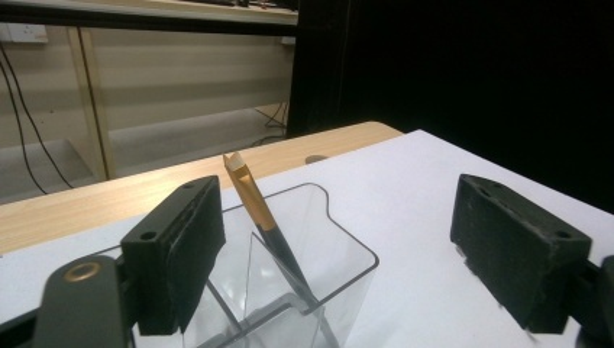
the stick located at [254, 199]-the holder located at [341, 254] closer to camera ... the stick
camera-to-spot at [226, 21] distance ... 101.1 cm
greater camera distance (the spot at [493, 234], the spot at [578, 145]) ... the spot at [578, 145]
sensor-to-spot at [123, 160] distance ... 147.9 cm
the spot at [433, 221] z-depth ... 35.7 cm
